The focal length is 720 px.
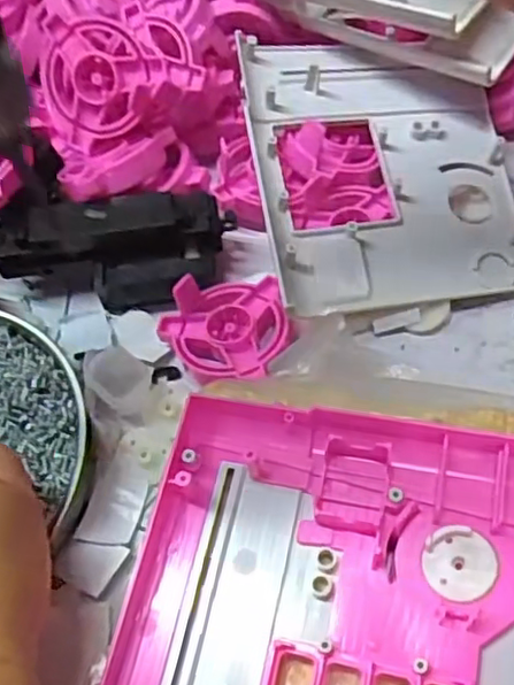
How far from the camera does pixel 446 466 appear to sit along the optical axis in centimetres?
23.7

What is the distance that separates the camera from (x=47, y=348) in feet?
0.97

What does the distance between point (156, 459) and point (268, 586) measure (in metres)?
0.08

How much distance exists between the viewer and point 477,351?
0.30 metres

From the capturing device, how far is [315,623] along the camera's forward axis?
0.22 meters

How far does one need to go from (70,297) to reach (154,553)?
0.465ft

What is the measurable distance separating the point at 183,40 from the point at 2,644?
0.27 meters

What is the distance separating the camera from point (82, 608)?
10.09 inches

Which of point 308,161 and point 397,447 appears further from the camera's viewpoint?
point 308,161

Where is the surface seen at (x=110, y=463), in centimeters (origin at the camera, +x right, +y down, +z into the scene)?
(-5.7, 4.8, 28.4)

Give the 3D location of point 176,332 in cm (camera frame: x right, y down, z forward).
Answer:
(-3.4, -0.4, 30.9)

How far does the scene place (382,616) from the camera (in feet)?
0.72

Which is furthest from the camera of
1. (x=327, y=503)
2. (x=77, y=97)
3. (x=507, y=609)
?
(x=77, y=97)

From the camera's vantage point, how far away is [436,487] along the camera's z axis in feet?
0.77

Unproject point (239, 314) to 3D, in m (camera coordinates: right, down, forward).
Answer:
(-0.007, -0.012, 0.307)

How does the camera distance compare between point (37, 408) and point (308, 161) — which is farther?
point (308, 161)

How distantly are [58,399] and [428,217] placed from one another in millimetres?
176

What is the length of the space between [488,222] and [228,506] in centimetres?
17.7

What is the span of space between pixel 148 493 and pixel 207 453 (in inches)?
1.68

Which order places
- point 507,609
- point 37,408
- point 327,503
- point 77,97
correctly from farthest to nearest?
1. point 77,97
2. point 37,408
3. point 327,503
4. point 507,609

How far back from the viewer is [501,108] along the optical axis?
0.35m

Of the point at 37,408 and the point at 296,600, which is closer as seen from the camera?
the point at 296,600

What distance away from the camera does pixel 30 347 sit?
11.83 inches
